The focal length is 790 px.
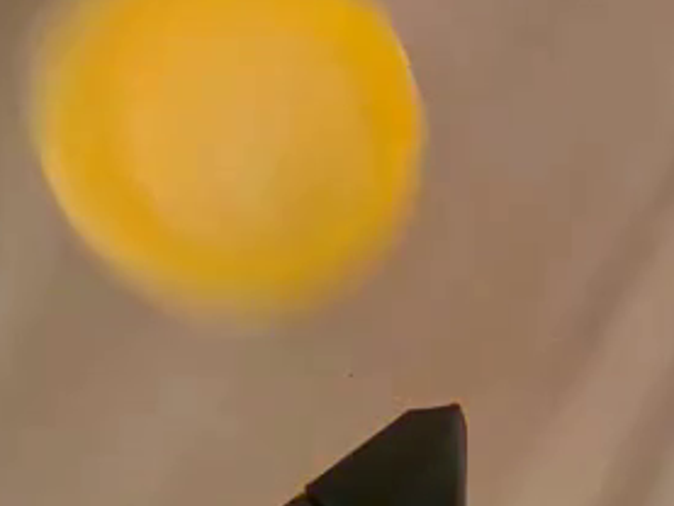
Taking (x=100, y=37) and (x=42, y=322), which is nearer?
(x=100, y=37)

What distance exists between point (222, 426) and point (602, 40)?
8.69 inches

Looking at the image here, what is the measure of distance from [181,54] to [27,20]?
56mm

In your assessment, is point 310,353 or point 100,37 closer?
point 100,37

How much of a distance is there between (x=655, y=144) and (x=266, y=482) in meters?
0.214

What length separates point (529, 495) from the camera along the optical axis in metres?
0.325

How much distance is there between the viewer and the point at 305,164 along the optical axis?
0.315 meters

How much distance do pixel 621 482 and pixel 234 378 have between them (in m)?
0.170

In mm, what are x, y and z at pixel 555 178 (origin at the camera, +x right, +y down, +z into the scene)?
(91, -31, 320)

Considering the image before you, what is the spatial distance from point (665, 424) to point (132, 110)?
249 mm

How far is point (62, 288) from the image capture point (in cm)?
32.3

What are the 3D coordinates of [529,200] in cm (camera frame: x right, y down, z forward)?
(8.0, -2.2, 32.1)

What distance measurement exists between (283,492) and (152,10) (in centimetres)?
18.6

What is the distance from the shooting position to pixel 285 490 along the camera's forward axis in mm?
325

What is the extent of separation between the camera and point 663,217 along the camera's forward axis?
0.321 meters

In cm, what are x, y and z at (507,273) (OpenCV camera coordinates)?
(7.1, 0.9, 32.2)

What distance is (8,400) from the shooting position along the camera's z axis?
12.77 inches

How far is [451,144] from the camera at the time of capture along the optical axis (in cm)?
32.0

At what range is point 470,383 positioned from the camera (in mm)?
324

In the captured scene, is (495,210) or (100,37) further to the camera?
(495,210)

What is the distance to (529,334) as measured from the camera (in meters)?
0.323
